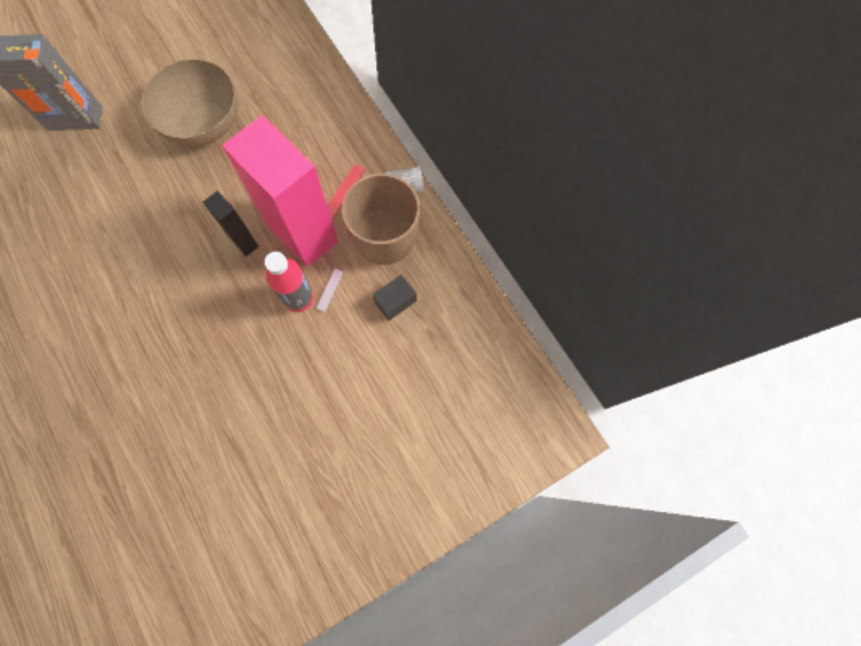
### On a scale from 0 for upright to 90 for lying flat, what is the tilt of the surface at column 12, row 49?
Around 90 deg

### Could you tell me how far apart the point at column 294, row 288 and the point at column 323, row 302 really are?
Around 0.099 m

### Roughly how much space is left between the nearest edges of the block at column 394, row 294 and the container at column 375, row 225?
Around 0.034 m

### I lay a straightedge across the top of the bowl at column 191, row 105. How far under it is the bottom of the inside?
Around 0.062 m

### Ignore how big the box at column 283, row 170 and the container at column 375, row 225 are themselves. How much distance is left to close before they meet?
Around 0.020 m

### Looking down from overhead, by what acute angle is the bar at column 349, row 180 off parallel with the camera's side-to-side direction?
Around 61 deg

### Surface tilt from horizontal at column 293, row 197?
Around 90 deg

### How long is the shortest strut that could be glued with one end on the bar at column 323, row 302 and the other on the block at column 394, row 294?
Around 0.071 m

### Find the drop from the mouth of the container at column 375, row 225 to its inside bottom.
Around 0.091 m

